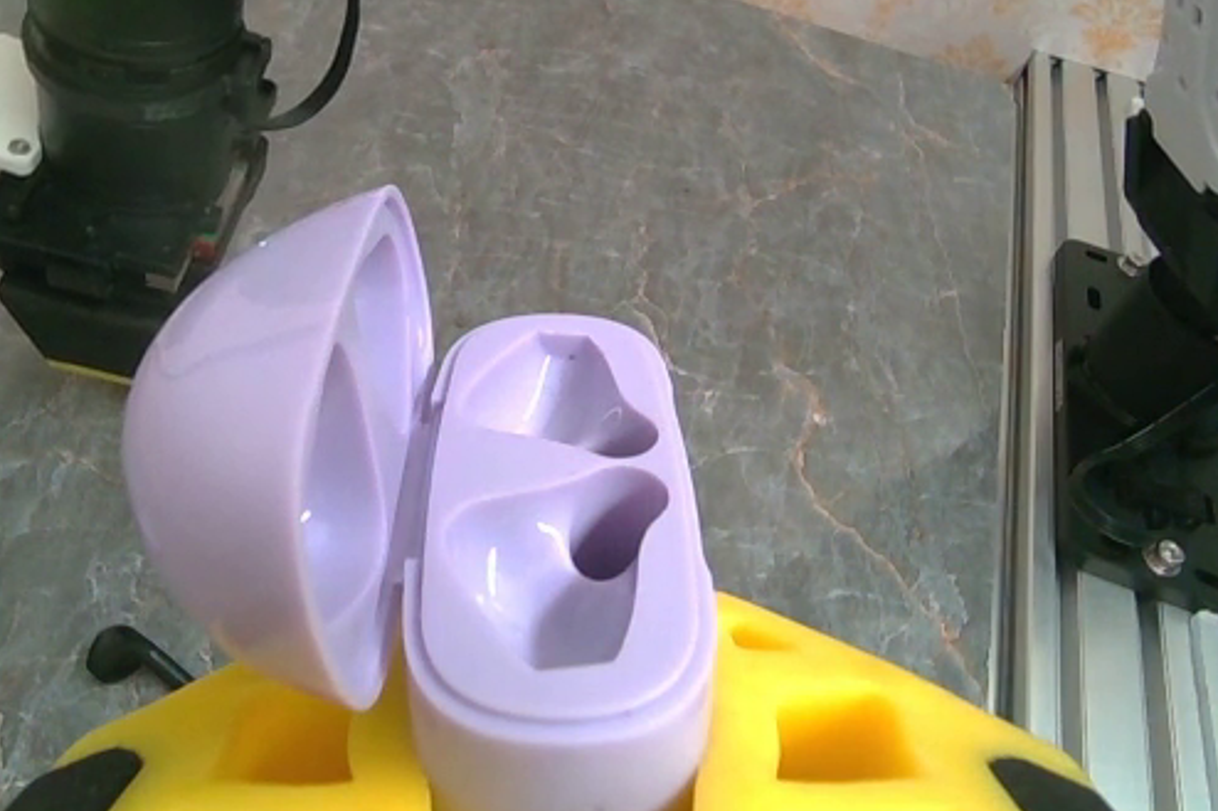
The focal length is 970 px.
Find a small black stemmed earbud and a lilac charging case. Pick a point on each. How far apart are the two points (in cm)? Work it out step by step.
Small black stemmed earbud: pixel (119, 649), depth ≈ 28.7 cm
Lilac charging case: pixel (343, 496), depth ≈ 6.6 cm
Gap across the image ≈ 14.8 cm
Depth gap = 28.7 - 6.6 = 22.1 cm
Straight-line distance = sqrt(gap across the image^2 + depth gap^2) = sqrt(14.8^2 + 22.1^2) = 26.6 cm
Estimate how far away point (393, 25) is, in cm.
56.7
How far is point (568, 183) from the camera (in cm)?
48.6
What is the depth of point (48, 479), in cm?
33.2
